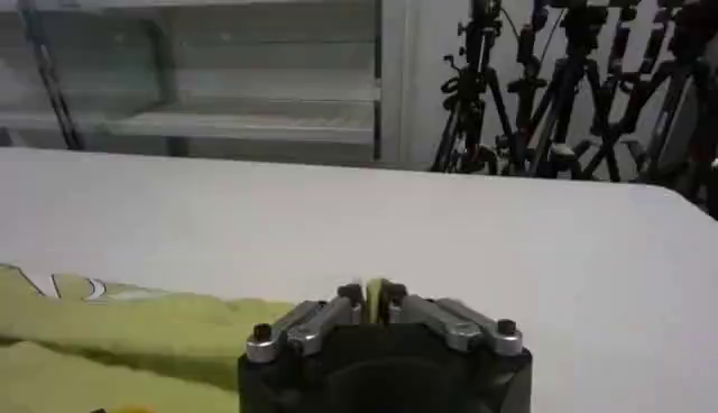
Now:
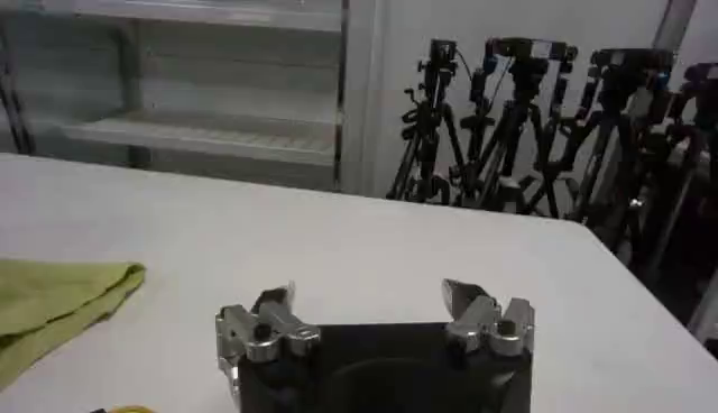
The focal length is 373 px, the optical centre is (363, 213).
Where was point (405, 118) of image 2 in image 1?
[445, 88]
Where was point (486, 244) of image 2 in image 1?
[556, 216]
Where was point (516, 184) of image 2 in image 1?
[570, 151]
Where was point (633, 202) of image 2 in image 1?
[715, 162]
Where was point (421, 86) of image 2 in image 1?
[462, 51]
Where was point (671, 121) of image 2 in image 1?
out of view
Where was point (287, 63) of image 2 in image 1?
[318, 40]
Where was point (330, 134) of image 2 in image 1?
[368, 110]
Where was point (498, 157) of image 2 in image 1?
[550, 122]
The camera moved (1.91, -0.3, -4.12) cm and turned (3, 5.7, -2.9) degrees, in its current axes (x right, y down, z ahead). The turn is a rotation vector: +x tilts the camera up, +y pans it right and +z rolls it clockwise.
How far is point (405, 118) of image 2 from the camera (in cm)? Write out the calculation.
In image 1: (445, 88)
Lens distortion: small
With the camera's turn undone = (445, 88) rotated by (-3, -5.7, 2.9) degrees = (411, 115)
Parallax in x = 411 - 405 = 6 px, too small to triangulate
Estimated depth: about 128.3 cm
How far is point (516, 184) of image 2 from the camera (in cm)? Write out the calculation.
In image 1: (570, 151)
Lens distortion: small
With the camera's turn undone = (570, 151) rotated by (-3, -5.7, 2.9) degrees = (525, 182)
Parallax in x = 525 - 516 = 9 px, too small to triangulate
Estimated depth: about 124.2 cm
